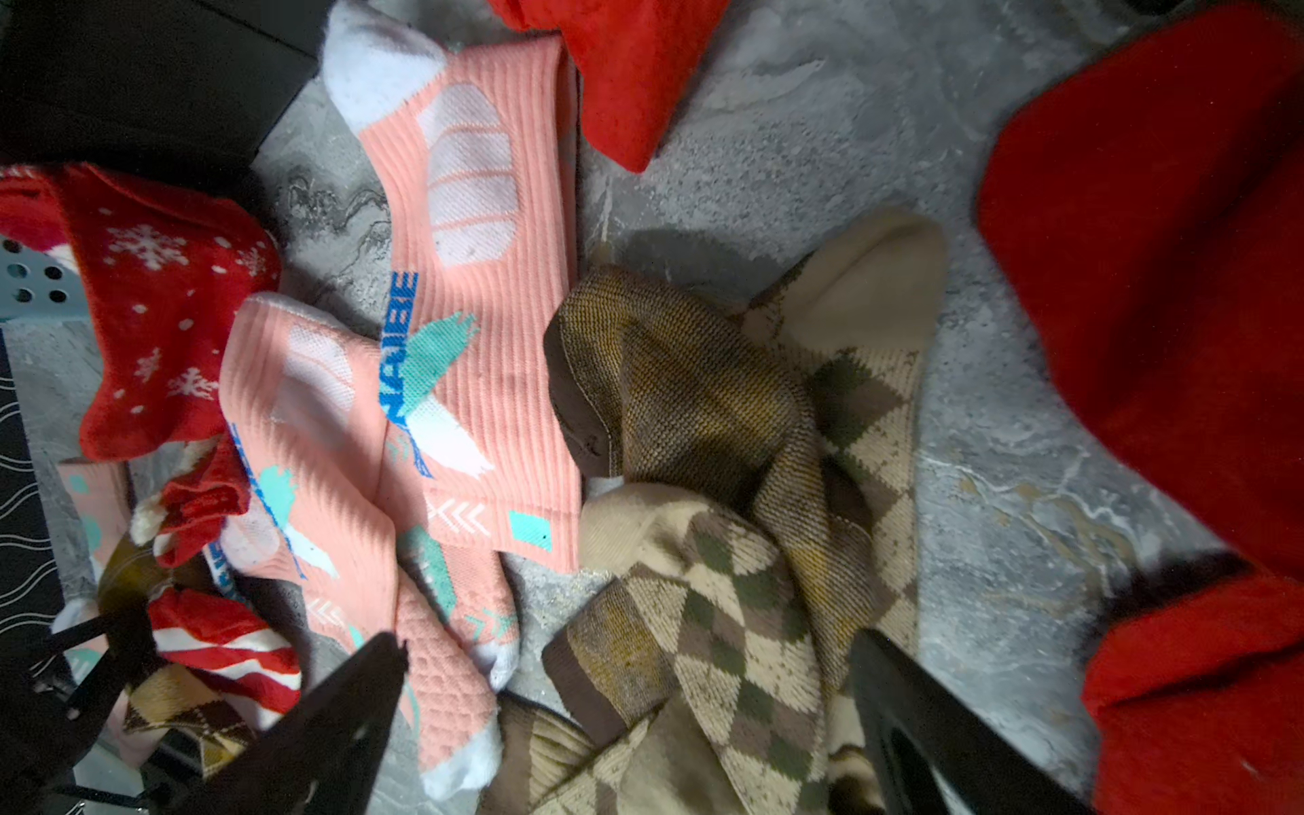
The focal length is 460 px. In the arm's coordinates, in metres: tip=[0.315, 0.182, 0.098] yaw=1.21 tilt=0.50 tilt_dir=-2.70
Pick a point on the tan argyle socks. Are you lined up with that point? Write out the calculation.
Tan argyle socks: pixel (733, 613)
Where the gripper would land: (695, 560)
Gap right in the picture ≈ 0.011 m
Gap up in the picture ≈ -0.017 m
Picture right, in the arm's axes = (cos(yaw), sin(yaw)) = (cos(1.21), sin(1.21)) = (0.353, 0.936)
Picture up, in the arm's axes = (-sin(yaw), cos(yaw)) = (-0.936, 0.353)
Move = gap right · picture right + gap up · picture up = 0.011 · (0.353, 0.936) + (-0.017) · (-0.936, 0.353) = (0.020, 0.004) m
New position = tip + move = (0.315, 0.182) + (0.020, 0.004) = (0.335, 0.186) m
Length of the move = √(0.020² + 0.004²) = 0.02040 m
Lined up (within 0.02 m)? 0.02040 ≥ 0.02, so no
